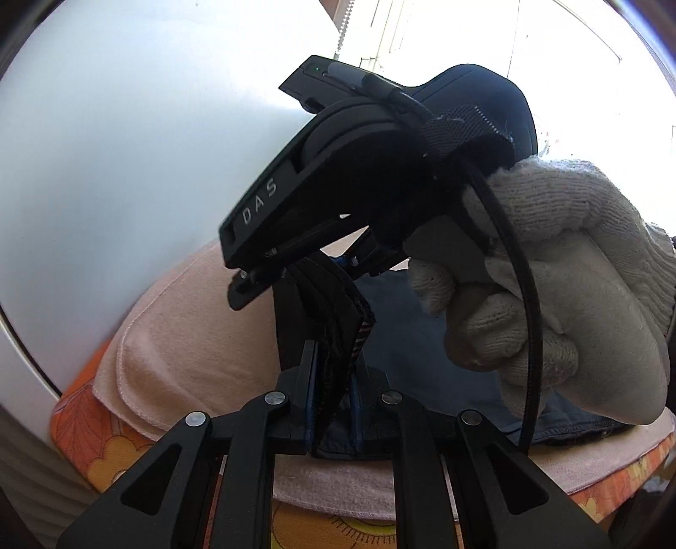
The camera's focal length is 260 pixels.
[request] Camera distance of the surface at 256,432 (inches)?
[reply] Roughly 2.3 inches.
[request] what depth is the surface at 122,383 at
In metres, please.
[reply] I'd estimate 0.107 metres.
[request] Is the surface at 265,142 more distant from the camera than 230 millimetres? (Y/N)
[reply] Y.
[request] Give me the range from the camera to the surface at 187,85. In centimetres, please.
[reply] 14.3 centimetres, roughly.
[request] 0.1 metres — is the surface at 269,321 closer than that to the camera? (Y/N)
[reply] N.
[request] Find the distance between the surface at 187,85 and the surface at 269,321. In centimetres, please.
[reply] About 21.4 centimetres, straight-line.
